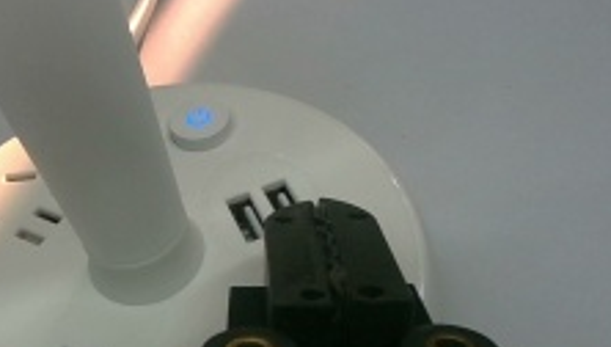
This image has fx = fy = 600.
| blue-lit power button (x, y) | <202, 122> |
